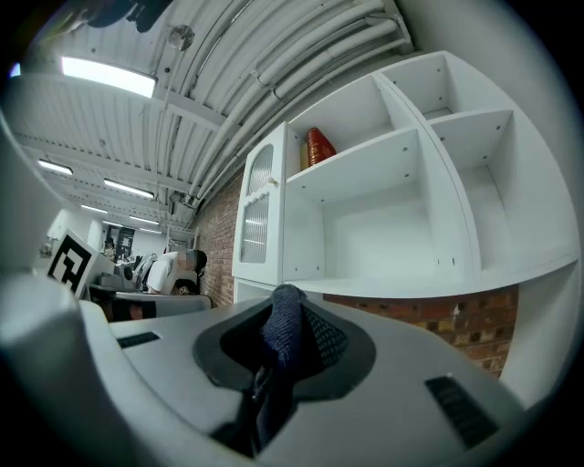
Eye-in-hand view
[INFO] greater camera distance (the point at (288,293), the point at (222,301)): the point at (222,301)
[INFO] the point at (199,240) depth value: 99 inches
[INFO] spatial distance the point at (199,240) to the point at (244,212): 100 inches
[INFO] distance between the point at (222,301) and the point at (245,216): 48 inches
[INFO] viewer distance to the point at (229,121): 39 inches
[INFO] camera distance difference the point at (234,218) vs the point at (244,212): 32 inches
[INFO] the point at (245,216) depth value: 23 inches
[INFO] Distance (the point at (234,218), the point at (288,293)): 57 inches
